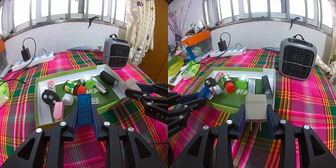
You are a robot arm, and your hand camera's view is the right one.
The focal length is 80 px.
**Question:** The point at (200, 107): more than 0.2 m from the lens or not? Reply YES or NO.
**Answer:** NO.

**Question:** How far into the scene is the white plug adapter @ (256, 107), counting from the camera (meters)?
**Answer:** 0.109 m.

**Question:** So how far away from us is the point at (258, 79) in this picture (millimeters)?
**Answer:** 257 mm.

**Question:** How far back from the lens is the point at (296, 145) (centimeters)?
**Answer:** 10.4 cm.

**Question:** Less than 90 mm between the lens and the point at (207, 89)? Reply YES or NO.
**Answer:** NO.

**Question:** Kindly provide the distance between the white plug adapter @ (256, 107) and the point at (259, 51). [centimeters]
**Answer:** 41.5 cm.

